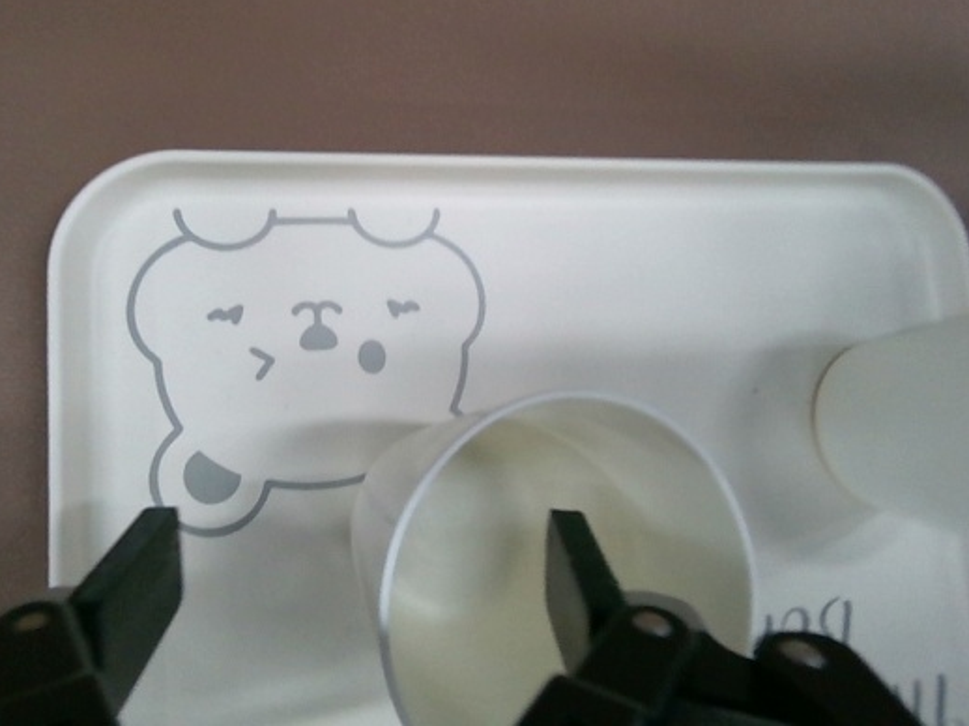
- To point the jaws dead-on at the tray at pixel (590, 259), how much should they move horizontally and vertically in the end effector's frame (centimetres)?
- 6.8 centimetres right, 6.4 centimetres up
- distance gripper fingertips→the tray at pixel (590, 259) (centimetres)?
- 11.9 centimetres
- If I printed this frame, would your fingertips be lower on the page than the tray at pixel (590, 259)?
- yes
